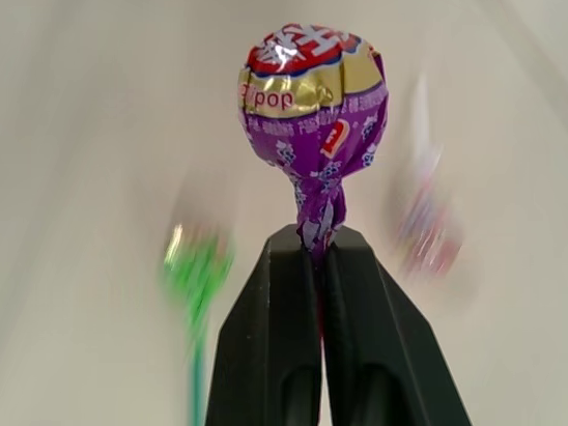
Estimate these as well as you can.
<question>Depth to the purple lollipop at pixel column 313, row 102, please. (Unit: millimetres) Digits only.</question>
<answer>70</answer>
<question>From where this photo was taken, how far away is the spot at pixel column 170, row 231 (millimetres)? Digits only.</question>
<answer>171</answer>
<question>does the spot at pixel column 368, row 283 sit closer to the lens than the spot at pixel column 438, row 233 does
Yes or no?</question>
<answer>Yes</answer>
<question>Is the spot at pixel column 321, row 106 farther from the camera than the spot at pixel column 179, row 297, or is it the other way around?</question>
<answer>spot at pixel column 179, row 297</answer>
